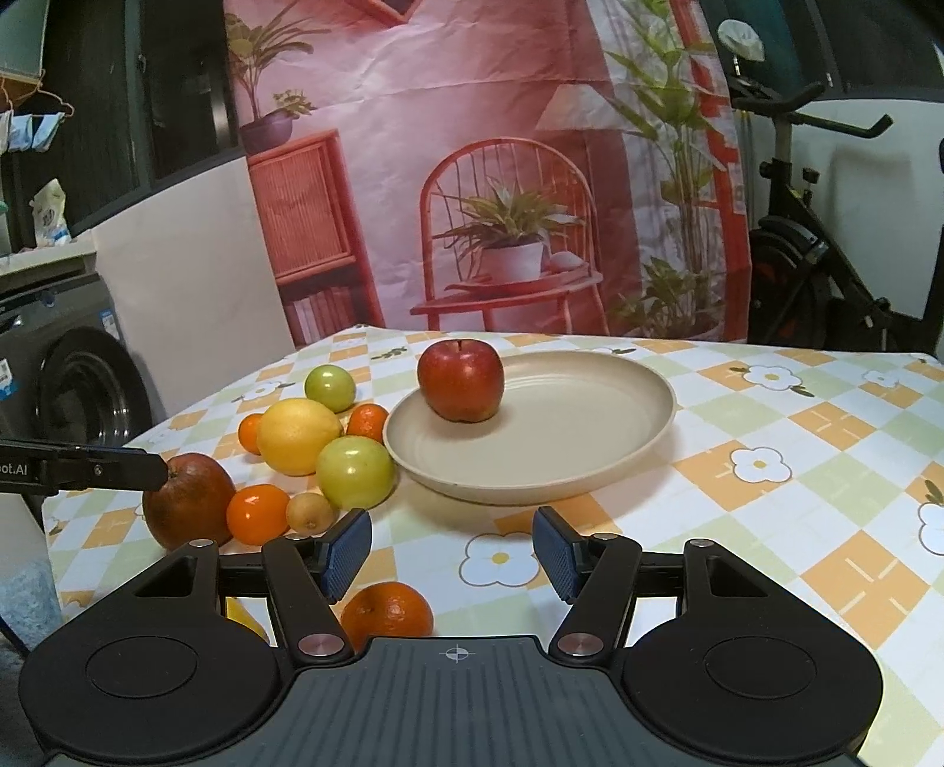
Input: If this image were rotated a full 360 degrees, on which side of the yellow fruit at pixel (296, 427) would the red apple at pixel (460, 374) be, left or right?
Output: Right.
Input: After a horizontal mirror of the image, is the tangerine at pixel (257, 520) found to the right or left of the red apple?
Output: Right.
